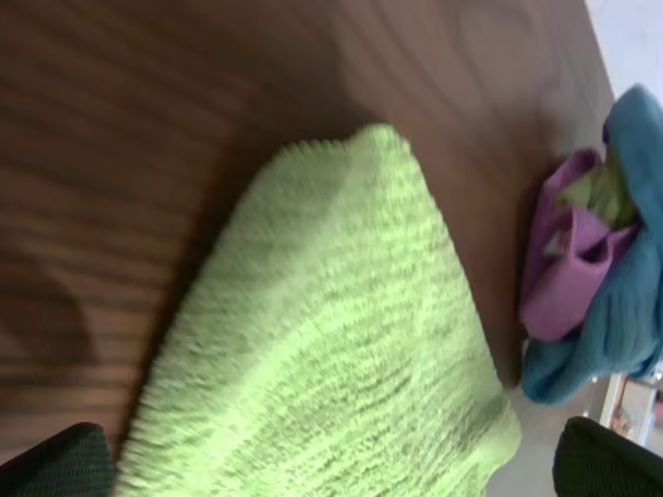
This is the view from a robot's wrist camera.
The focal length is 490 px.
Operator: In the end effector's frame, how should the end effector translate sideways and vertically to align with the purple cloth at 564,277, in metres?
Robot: right by 0.148 and down by 0.062
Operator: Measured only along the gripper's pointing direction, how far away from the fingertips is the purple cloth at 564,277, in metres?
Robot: 0.194
